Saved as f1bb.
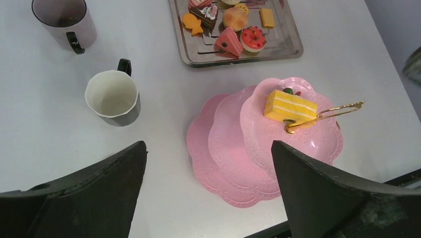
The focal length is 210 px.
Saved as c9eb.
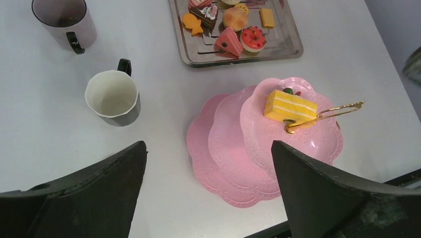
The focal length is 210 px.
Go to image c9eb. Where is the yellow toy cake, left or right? Right
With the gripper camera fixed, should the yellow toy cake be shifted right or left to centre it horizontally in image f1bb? Left
